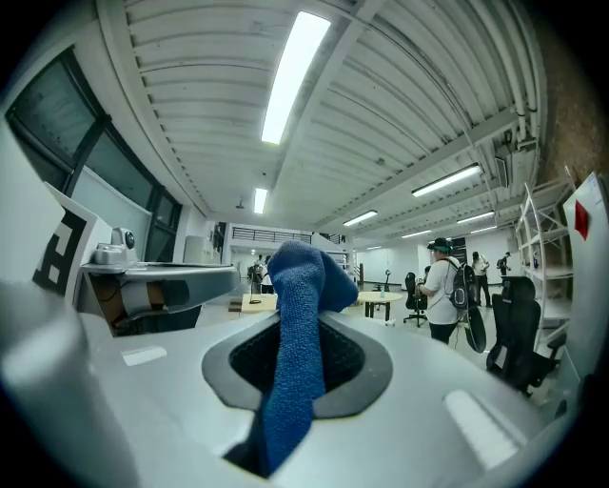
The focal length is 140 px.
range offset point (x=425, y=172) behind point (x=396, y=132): 0.35 metres.
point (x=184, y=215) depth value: 2.77 metres.
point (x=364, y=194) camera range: 2.96 metres.
